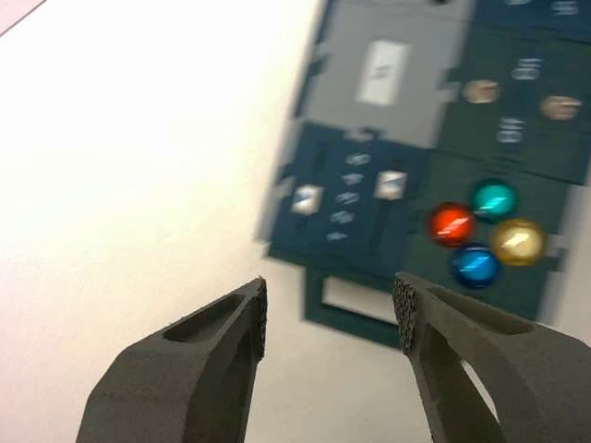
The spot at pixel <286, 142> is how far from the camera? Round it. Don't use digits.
thirty centimetres
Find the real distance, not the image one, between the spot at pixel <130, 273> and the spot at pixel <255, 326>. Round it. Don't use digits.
thirty-three centimetres
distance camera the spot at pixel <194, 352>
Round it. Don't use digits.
eight centimetres
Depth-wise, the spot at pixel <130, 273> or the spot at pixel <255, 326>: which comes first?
the spot at pixel <255, 326>
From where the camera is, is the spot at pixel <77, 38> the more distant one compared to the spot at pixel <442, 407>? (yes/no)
yes
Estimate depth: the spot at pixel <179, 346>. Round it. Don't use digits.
nine centimetres
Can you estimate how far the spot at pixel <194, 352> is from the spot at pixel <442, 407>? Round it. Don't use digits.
seven centimetres
